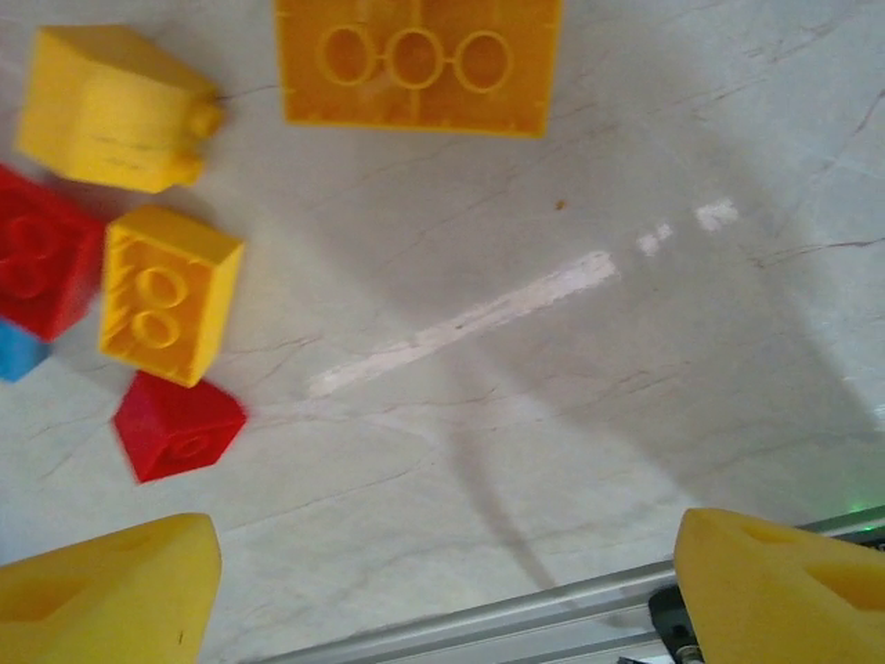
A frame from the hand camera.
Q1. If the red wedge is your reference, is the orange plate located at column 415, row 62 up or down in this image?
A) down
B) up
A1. B

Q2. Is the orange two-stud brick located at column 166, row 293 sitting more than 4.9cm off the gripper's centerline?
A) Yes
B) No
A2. A

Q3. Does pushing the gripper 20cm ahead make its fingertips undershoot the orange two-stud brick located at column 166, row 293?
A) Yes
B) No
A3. B

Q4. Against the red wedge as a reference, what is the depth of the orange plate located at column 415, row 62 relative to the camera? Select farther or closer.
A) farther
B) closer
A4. B

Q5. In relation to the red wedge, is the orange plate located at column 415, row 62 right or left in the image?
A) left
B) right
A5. B

